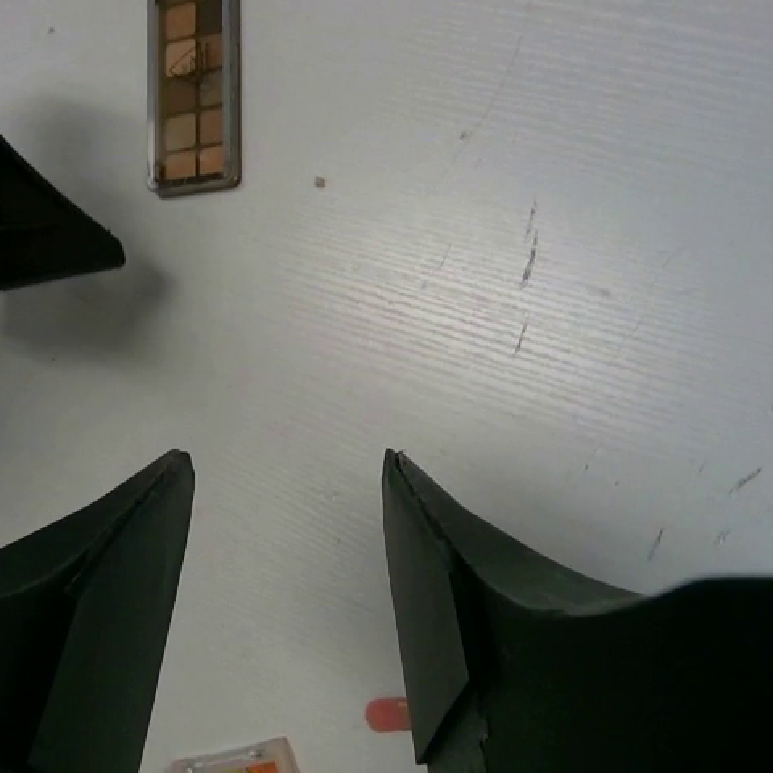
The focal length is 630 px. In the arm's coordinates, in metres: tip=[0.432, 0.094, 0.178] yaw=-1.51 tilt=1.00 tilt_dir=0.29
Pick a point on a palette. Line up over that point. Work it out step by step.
Palette: at (192, 33)
Spot straight below the gripper: (410, 455)
Offset right in the picture ≈ -0.115 m
Offset up in the picture ≈ 0.227 m
Picture right, in the arm's axes = (cos(yaw), sin(yaw)) = (cos(-1.51), sin(-1.51)) = (0.061, -0.998)
Picture up, in the arm's axes = (-sin(yaw), cos(yaw)) = (0.998, 0.061)
Move = offset right × picture right + offset up × picture up = -0.115 × (0.061, -0.998) + 0.227 × (0.998, 0.061) = (0.220, 0.129) m
New position = tip + move = (0.432, 0.094) + (0.220, 0.129) = (0.652, 0.223) m
Length of the move = √(0.220² + 0.129²) = 0.255 m
Lined up before moving (within 0.02 m)? 0.255 ≥ 0.02, so no
